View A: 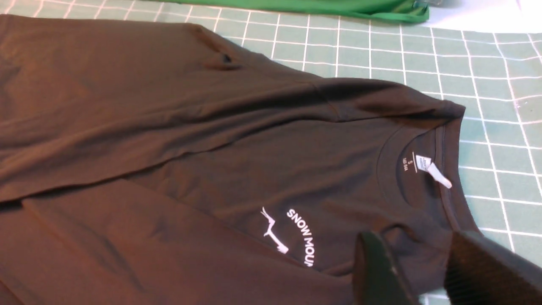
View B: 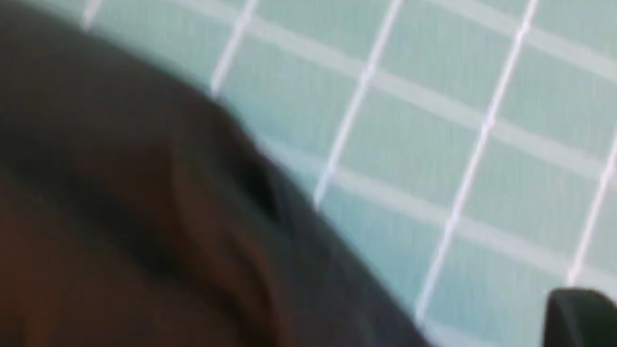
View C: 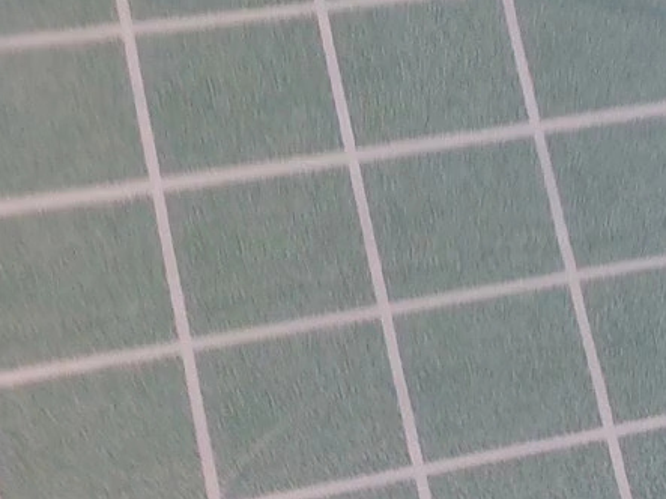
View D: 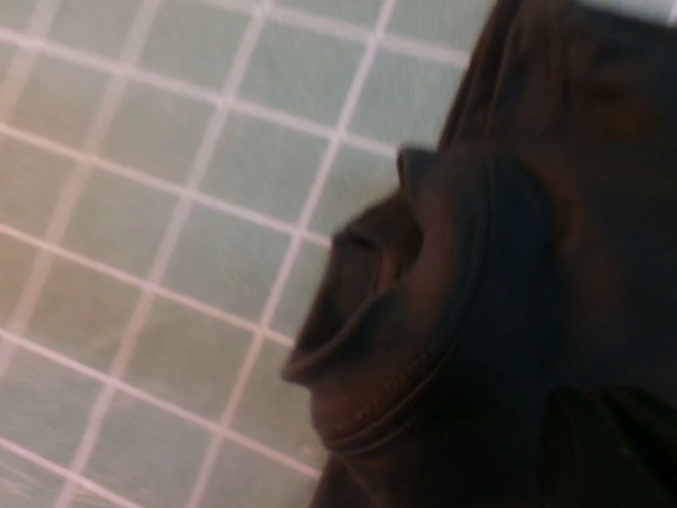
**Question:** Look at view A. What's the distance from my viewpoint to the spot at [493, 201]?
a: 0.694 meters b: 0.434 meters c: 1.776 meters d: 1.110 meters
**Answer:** b

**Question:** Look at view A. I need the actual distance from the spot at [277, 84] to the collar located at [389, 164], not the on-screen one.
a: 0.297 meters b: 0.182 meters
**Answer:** b

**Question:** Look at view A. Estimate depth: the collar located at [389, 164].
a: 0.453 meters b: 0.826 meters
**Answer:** a

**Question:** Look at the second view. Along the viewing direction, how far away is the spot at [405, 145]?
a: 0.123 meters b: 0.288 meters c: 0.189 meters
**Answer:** b

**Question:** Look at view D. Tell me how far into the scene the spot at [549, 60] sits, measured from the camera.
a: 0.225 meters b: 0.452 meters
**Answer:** a

